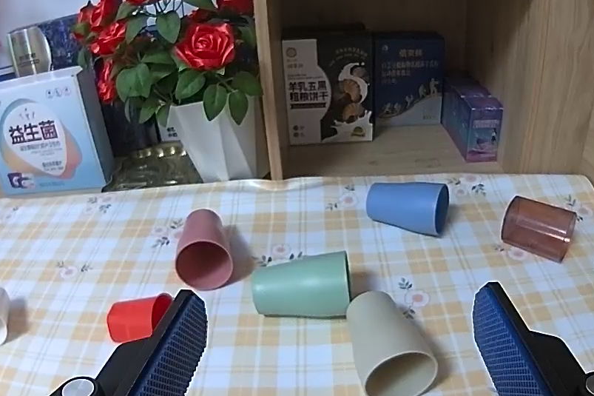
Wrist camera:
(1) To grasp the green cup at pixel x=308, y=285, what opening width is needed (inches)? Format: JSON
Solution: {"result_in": 2.5}
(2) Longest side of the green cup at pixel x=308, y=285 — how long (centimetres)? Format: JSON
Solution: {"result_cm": 10.6}
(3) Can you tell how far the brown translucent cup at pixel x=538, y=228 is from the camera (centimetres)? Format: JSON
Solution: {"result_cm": 56.4}
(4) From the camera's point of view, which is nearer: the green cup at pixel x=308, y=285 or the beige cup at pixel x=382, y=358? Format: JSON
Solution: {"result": "beige cup"}
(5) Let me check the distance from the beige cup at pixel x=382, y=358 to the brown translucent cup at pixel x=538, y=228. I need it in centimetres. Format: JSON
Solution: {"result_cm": 31.0}
